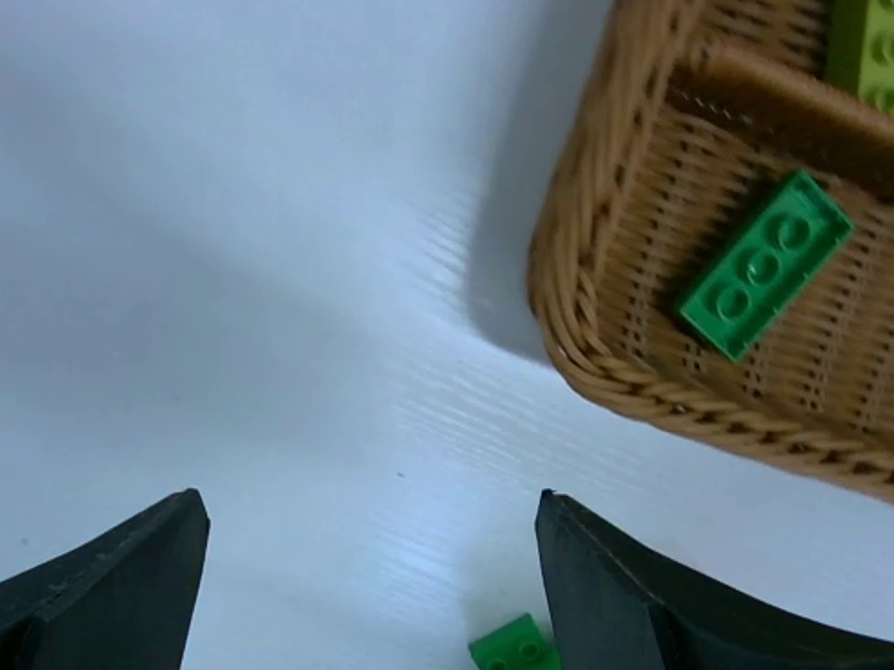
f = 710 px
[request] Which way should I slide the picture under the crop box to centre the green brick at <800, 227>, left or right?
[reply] Left
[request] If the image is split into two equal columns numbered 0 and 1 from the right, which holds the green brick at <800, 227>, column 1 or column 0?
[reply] Column 0
